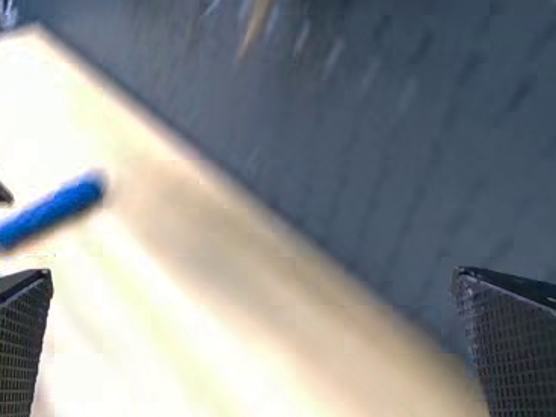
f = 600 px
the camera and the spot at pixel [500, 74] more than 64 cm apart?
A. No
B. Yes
A. No
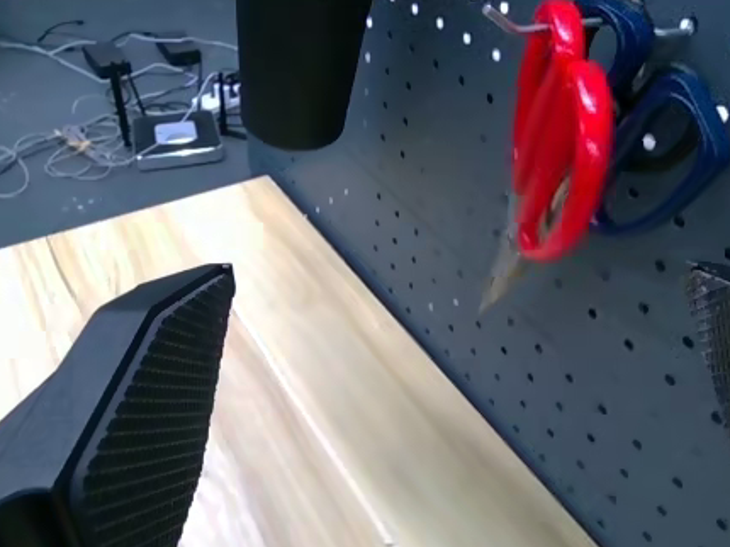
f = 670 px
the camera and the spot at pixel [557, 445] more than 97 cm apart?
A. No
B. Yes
A. No
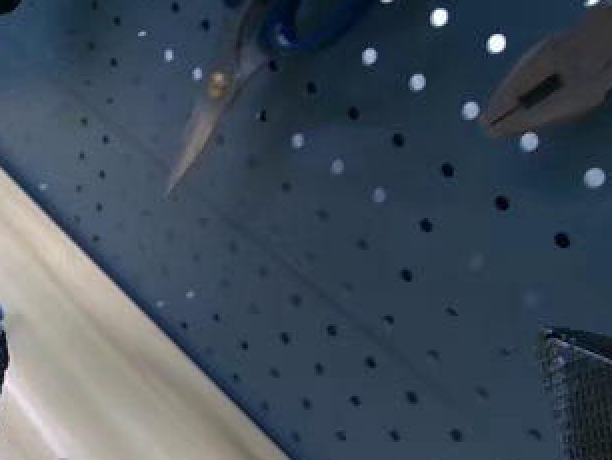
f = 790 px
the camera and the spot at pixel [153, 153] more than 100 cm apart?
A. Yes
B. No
B. No
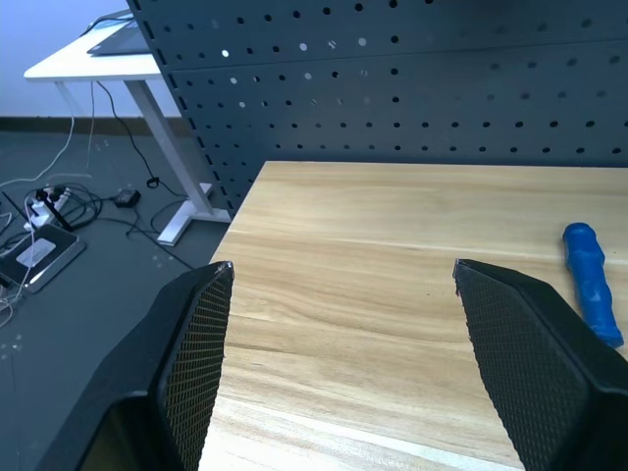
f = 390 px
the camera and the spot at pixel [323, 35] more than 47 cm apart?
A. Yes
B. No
B. No
